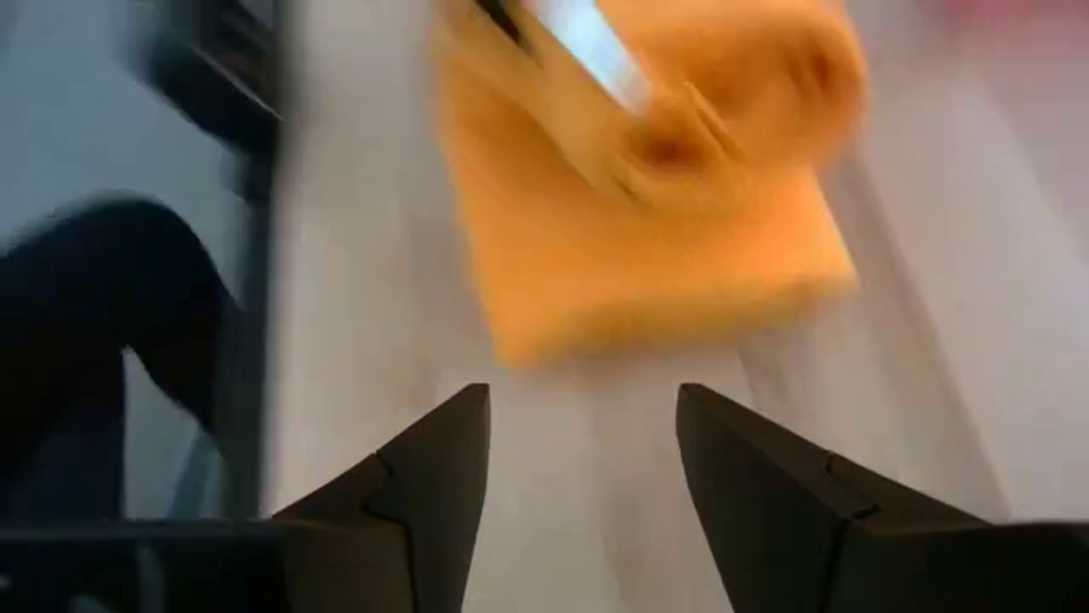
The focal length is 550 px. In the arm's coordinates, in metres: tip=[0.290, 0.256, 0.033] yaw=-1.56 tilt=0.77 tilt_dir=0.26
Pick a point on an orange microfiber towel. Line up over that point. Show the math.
Orange microfiber towel: pixel (652, 232)
Spot straight below the gripper: (620, 440)
Offset right in the picture ≈ 0.014 m
Offset up in the picture ≈ 0.041 m
Picture right, in the arm's axes = (cos(yaw), sin(yaw)) = (cos(-1.56), sin(-1.56)) = (0.011, -1.000)
Picture up, in the arm's axes = (-sin(yaw), cos(yaw)) = (1.000, 0.011)
Move = offset right * picture right + offset up * picture up = 0.014 * (0.011, -1.000) + 0.041 * (1.000, 0.011) = (0.041, -0.014) m
Target = tip + move = (0.290, 0.256) + (0.041, -0.014) = (0.331, 0.242) m
Length of the move = sqrt(0.041^2 + (-0.014)^2) = 0.043 m
Lined up already (within 0.02 m)? 0.043 >= 0.02, so no
